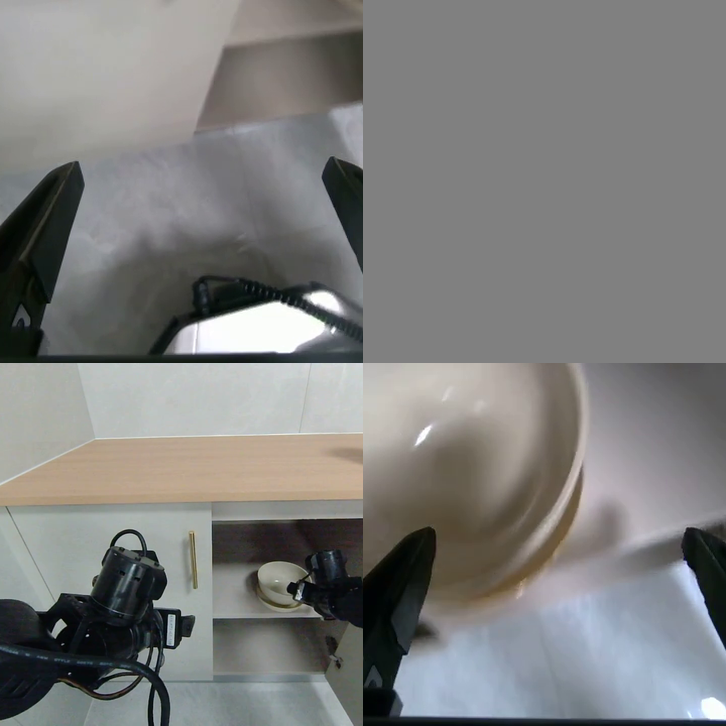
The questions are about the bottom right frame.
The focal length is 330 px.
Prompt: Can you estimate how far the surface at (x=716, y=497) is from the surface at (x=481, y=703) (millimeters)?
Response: 508 mm.

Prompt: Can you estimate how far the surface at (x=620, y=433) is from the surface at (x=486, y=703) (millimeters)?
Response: 505 mm.

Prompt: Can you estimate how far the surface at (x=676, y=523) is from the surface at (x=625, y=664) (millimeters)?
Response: 392 mm.

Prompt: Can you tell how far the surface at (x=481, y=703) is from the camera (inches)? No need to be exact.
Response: 22 in.

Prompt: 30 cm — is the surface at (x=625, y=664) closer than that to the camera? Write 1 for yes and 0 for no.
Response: 0

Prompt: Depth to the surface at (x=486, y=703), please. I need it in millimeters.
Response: 554 mm.

